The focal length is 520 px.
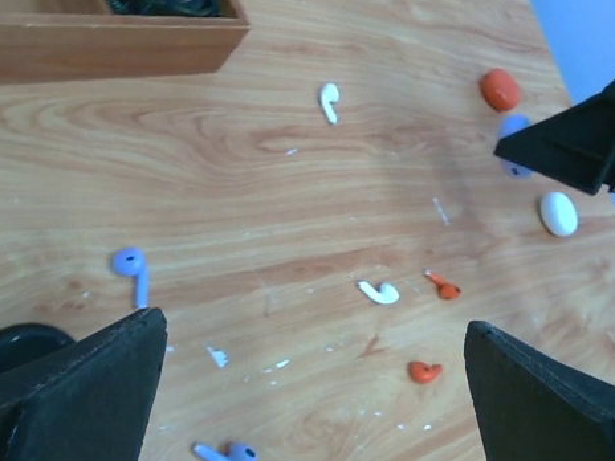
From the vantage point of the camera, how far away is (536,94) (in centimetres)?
66.1

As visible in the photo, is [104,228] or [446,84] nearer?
[104,228]

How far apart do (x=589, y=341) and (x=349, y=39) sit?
390 millimetres

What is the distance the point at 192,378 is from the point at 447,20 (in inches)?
19.46

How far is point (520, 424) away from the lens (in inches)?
3.98

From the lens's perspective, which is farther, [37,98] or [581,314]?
[581,314]

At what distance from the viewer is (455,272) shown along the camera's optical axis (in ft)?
1.435

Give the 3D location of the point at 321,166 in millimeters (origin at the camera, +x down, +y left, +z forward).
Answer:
(-47, -10, 389)

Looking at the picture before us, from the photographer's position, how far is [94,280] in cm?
26.4

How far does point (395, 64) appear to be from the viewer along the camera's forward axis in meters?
0.495

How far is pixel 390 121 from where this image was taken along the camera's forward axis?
0.459 metres

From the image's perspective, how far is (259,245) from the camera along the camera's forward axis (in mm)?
331

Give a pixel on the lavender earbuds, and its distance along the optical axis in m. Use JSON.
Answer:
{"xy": [129, 270], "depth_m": 0.269}

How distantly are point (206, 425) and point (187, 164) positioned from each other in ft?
0.506

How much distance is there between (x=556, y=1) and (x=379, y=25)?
480 millimetres

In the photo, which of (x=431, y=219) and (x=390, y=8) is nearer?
(x=431, y=219)

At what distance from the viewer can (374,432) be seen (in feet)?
1.083

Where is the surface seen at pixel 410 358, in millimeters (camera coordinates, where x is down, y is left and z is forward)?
(93, -75, 372)
